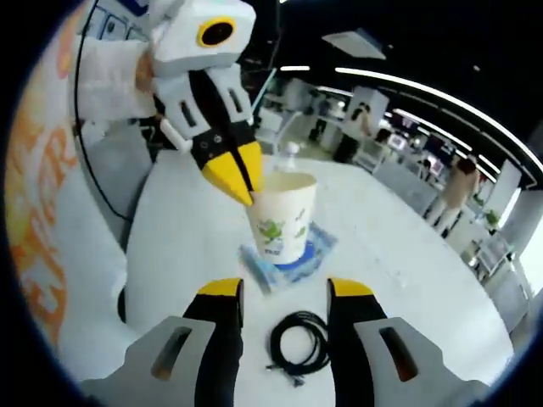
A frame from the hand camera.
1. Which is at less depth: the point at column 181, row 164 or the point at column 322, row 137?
The point at column 181, row 164
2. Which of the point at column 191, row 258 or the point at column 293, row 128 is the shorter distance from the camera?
The point at column 191, row 258
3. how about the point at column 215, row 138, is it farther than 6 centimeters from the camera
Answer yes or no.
Yes
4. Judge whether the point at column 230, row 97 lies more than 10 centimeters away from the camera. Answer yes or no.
Yes
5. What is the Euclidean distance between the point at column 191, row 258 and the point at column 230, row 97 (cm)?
28.5 centimeters
